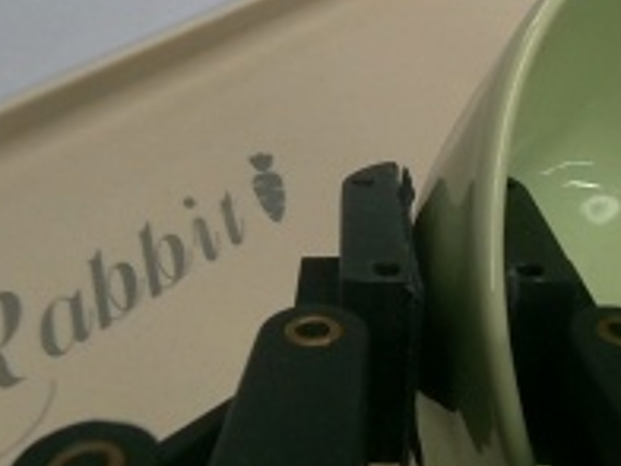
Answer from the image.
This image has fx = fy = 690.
shallower of point (365, 74) and point (20, 331): point (20, 331)
point (340, 141) camera range: 20cm
which nearer point (121, 277) or point (391, 394): point (391, 394)
